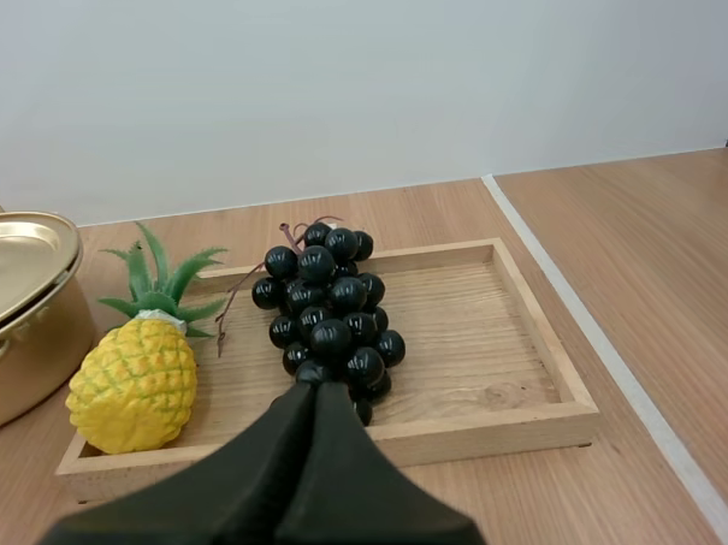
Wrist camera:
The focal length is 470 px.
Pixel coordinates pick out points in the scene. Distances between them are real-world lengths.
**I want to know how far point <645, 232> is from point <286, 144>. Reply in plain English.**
The distance is about 324 mm.

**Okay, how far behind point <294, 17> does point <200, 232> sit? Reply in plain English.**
It's 67 mm farther away.

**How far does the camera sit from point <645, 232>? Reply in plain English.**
The depth is 373 mm.

